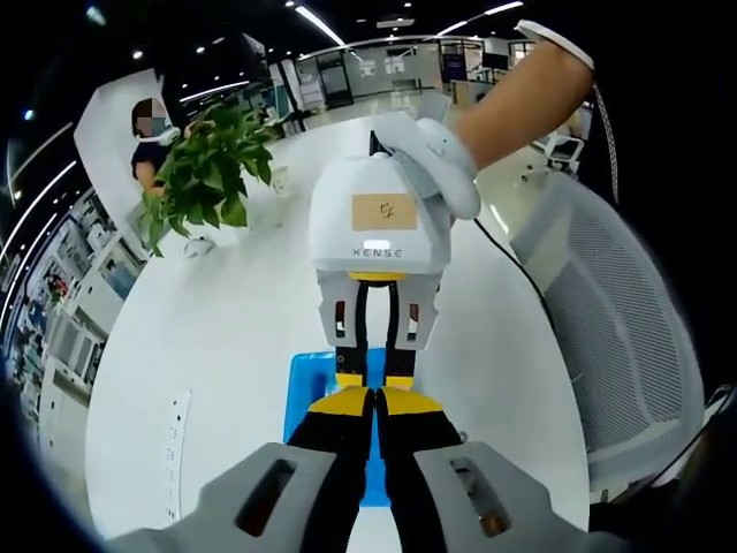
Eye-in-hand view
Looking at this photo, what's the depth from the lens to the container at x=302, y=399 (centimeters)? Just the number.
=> 24.8
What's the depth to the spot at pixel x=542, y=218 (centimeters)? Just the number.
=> 31.9
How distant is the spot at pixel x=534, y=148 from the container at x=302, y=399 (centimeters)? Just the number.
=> 235.2
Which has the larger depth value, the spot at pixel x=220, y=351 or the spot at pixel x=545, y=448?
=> spot at pixel x=220, y=351
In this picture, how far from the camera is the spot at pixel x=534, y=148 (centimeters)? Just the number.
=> 155.6
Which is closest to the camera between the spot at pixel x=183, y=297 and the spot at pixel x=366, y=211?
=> spot at pixel x=366, y=211
